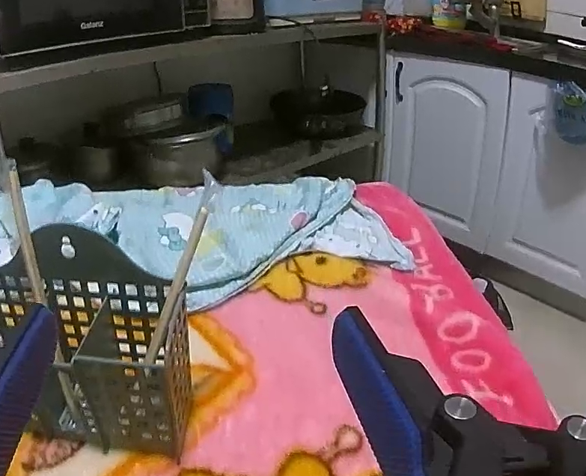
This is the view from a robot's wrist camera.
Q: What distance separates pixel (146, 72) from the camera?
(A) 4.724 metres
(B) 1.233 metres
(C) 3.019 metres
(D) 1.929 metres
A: (B)
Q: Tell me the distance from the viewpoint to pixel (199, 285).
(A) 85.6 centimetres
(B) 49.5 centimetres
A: (B)
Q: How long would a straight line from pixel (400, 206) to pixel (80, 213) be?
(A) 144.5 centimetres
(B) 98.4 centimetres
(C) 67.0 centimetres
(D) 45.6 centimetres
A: (D)
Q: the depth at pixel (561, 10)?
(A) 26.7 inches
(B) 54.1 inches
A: (B)
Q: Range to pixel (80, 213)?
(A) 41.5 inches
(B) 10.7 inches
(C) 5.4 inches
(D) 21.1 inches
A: (D)
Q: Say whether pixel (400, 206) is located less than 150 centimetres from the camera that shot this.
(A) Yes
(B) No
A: (A)
